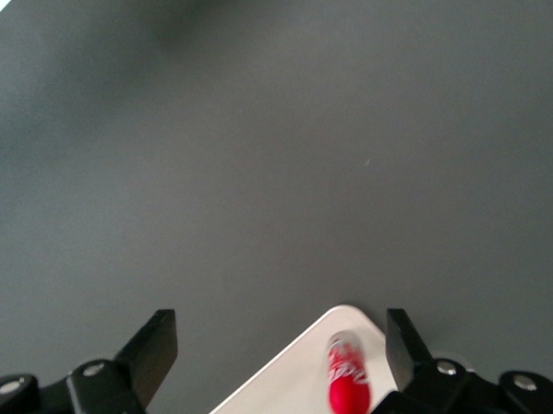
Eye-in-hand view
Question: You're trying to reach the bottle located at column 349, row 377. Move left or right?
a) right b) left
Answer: a

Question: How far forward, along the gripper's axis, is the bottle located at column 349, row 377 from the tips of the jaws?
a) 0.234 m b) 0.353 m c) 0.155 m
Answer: a

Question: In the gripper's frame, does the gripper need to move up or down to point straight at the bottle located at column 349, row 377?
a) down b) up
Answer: a

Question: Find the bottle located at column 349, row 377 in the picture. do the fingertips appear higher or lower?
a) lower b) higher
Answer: b

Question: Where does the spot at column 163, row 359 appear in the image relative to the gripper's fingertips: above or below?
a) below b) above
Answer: a

